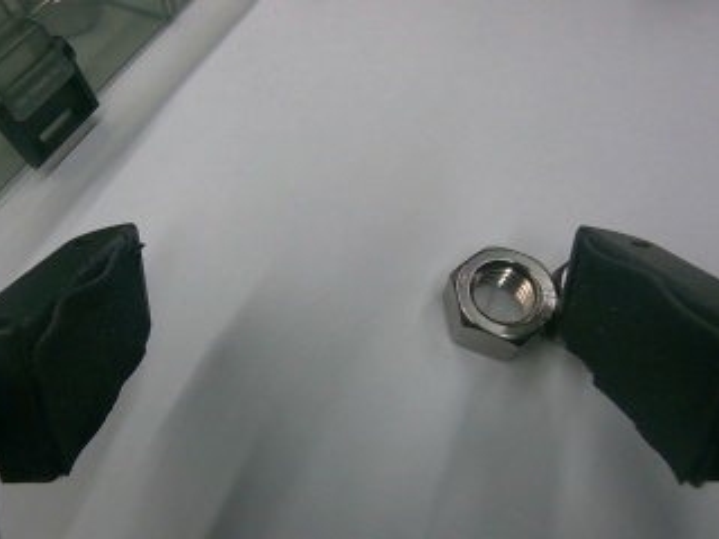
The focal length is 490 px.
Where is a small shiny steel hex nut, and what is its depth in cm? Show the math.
Location: (502, 268)
Endpoints: (456, 341), (535, 261)
Size in pixels = sqrt((535 - 456)^2 + (341 - 261)^2) = 112 px
Real size ≈ 2.4 cm
Distance from the camera = focal length * real size / size in pixels = 490 * 2.4 / 112 = 10.5 cm
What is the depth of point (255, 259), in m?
0.123
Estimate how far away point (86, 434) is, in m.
0.073
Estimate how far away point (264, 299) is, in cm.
11.7
